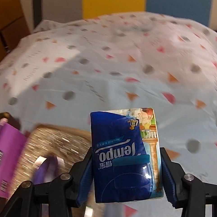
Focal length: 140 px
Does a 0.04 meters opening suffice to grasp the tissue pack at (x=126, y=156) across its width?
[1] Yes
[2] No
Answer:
2
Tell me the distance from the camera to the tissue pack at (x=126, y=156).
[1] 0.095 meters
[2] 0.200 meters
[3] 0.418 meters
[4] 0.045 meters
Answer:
1
